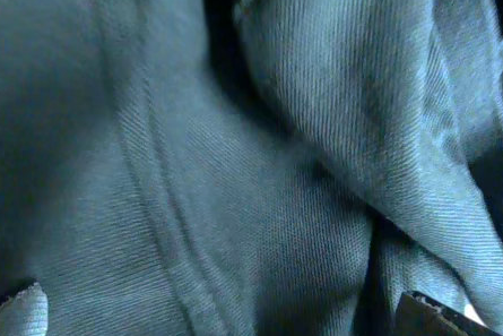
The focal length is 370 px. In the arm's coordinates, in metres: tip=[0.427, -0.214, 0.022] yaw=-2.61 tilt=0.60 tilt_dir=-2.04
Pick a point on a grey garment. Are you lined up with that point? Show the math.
Grey garment: pixel (217, 146)
Where the gripper would land if it went straight down: (185, 274)
Error right in the image ≈ 0.011 m
Error up in the image ≈ 0.039 m
Image right, in the arm's axes = (cos(yaw), sin(yaw)) = (cos(-2.61), sin(-2.61)) = (-0.862, -0.507)
Image up, in the arm's axes = (-sin(yaw), cos(yaw)) = (0.507, -0.862)
Move = error right * image right + error up * image up = 0.011 * (-0.862, -0.507) + 0.039 * (0.507, -0.862) = (0.010, -0.039) m
Goal = tip + move = (0.427, -0.214) + (0.010, -0.039) = (0.437, -0.253) m
Length of the move = sqrt(0.010^2 + (-0.039)^2) = 0.040 m
Lined up (within 0.02 m)? 0.040 >= 0.02, so no
